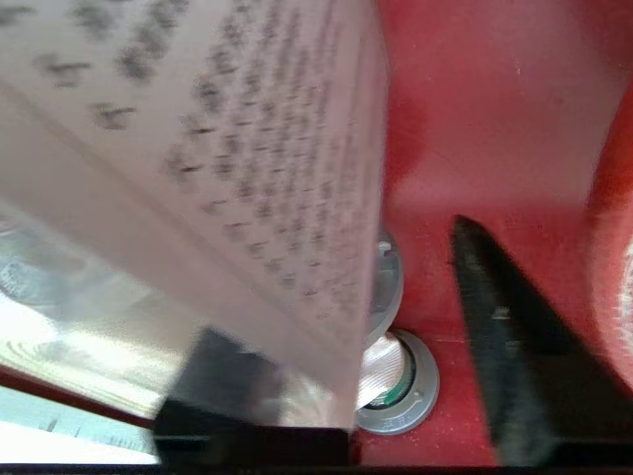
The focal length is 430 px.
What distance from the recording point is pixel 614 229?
0.100 meters

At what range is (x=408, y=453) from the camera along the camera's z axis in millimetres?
423

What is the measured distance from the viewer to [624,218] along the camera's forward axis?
0.316ft

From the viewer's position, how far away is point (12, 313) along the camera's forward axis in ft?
0.766

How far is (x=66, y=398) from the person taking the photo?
0.337 meters

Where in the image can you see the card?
(211, 164)

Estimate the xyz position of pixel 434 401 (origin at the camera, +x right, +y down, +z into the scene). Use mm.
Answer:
(122, 170, 438)

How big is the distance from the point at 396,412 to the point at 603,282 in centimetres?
35.2

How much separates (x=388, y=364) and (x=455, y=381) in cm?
10.3

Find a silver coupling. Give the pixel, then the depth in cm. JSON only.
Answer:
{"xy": [395, 390], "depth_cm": 41.4}

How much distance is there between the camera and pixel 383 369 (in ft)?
1.306

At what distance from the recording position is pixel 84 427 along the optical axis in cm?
35.2

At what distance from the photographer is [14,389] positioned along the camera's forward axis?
30.6 centimetres

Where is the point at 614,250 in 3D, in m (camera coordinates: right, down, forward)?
(0.075, 0.003, 0.104)
